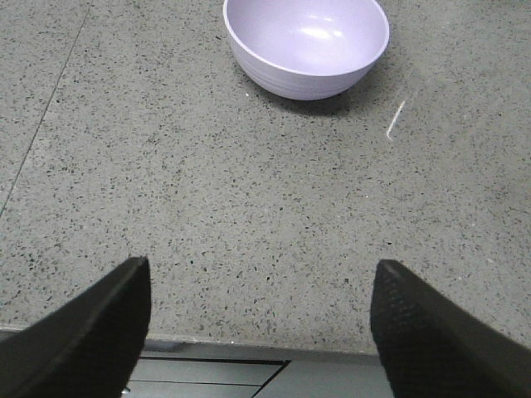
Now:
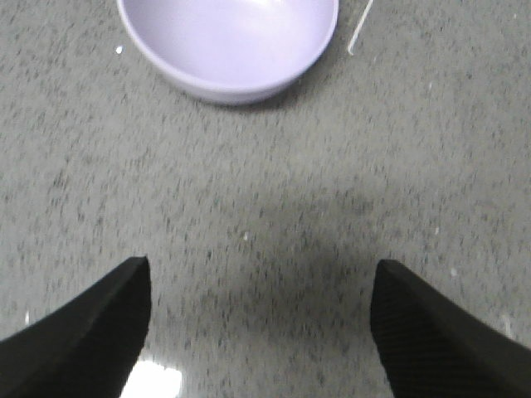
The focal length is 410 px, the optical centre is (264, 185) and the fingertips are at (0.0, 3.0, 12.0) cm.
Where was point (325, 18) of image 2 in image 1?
[377, 42]
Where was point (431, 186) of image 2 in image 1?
[467, 189]
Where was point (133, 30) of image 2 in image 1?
[228, 22]
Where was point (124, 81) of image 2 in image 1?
[212, 82]
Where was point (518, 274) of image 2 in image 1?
out of view
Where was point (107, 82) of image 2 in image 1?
[199, 81]
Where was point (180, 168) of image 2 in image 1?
[248, 146]
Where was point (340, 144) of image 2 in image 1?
[385, 147]
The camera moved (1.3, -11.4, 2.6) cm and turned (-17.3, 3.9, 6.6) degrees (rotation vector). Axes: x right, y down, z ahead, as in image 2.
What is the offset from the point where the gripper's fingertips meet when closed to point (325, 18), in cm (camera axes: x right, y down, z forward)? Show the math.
In image 1: (377, 42)
Lens distortion: small
Without the rotation = (377, 42) rotated by (17.3, -3.9, -6.6) degrees = (337, -128)
Shift in y = -128 - 18 = -146 px
Pixels from centre = -128 - 185 = -313 px
Depth = (focal length · move down - pixels from centre · move ahead) / shift = (410 · (-11.4) - (-313) · 2.6) / (-146) = (-4674 - (-813.8)) / (-146) = -3860.2 / (-146) = 26.4 cm
Right of the camera = (x - centre x) · depth / focal length = (325 - 264) · 26.4 / 410 = 3.9 cm
Down from the camera = (y - centre y) · depth / focal length = (18 - 185) · 26.4 / 410 = -10.8 cm
Offset = (right, down, depth) - fingertips = (3.9, -10.8, 26.4) - (0.0, 3.0, 12.0) = (3.9, -13.8, 14.4) cm
Would the fingertips close on that exact spot? no
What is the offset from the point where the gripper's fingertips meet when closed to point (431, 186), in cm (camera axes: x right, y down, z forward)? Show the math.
In image 1: (467, 189)
Lens distortion: small
Without the rotation = (467, 189) rotated by (17.3, -3.9, -6.6) degrees = (435, 41)
Shift in y = 41 - 186 = -145 px
Pixels from centre = 41 - 185 = -144 px
Depth = (focal length · move down - pixels from centre · move ahead) / shift = (410 · (-11.4) - (-144) · 2.6) / (-145) = (-4674 - (-374.4)) / (-145) = -4299.6 / (-145) = 29.7 cm
Right of the camera = (x - centre x) · depth / focal length = (431 - 264) · 29.7 / 410 = 12.1 cm
Down from the camera = (y - centre y) · depth / focal length = (186 - 185) · 29.7 / 410 = 0.1 cm
Offset = (right, down, depth) - fingertips = (12.1, 0.1, 29.7) - (0.0, 3.0, 12.0) = (12.1, -2.9, 17.7) cm
Would the fingertips close on that exact spot? no
